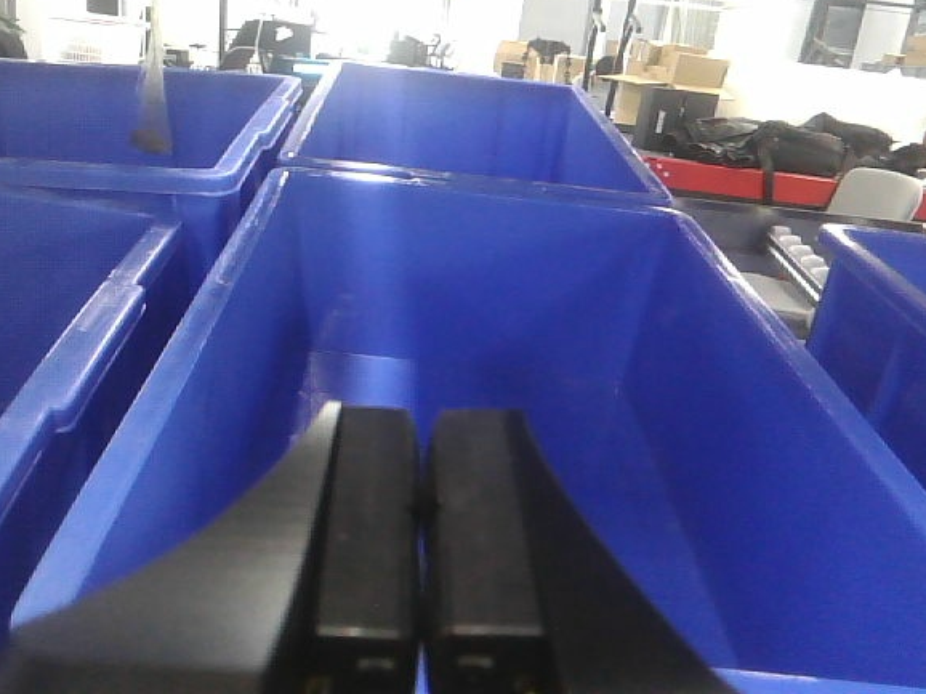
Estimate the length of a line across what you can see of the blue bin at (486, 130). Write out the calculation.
Actual size ≈ 34.4 cm
Edges: (303, 111), (628, 146)
Size in the image = √((628 − 303)² + (146 − 111)²) = 327 px
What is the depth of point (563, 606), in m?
0.074
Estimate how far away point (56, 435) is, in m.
0.344
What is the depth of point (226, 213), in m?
0.563
